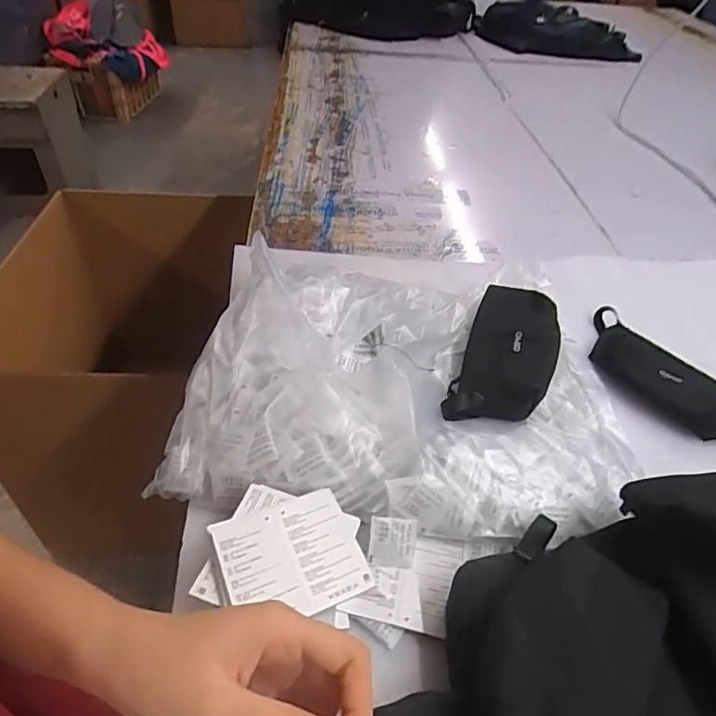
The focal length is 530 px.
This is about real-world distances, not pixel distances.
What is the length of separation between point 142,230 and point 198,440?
3.299 feet

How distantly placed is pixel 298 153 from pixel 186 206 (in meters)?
0.373

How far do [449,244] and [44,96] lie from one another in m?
2.020

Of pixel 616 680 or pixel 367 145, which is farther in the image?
pixel 367 145

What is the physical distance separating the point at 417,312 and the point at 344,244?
262 mm

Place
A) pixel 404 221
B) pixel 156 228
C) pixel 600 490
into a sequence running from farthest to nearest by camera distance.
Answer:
pixel 156 228 → pixel 404 221 → pixel 600 490

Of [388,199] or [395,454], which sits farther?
[388,199]

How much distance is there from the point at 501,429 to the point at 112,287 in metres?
1.179

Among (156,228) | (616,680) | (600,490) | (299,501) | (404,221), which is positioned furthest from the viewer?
(156,228)

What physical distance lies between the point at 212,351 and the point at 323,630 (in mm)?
356

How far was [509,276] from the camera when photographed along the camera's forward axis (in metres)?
0.666

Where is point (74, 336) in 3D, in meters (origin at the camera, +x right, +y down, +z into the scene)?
(-0.752, -0.056, 1.418)

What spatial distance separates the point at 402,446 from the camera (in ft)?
1.557

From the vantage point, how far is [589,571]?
398 mm

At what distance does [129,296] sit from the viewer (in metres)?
1.392

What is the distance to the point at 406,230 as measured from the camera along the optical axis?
894 millimetres

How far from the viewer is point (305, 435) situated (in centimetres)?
48.2

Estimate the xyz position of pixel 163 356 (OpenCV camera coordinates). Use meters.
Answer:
(-0.521, -0.004, 1.432)

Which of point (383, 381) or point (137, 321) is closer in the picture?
point (383, 381)

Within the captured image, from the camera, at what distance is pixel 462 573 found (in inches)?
16.40

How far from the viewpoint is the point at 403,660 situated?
0.408 meters

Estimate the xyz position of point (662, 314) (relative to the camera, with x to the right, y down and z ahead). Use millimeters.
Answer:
(432, -62, 759)

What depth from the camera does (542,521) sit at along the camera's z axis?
17.92 inches
